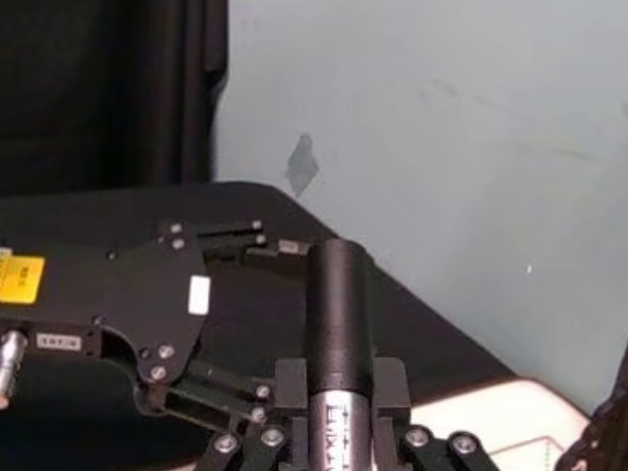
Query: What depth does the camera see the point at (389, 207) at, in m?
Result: 0.627 m.
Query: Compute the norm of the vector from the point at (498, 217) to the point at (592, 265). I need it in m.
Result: 0.086 m.
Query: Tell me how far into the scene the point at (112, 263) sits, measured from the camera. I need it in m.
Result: 0.295 m.
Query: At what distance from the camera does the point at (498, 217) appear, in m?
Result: 0.513 m.
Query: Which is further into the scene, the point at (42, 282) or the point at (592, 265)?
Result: The point at (592, 265).
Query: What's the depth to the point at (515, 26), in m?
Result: 0.472 m.
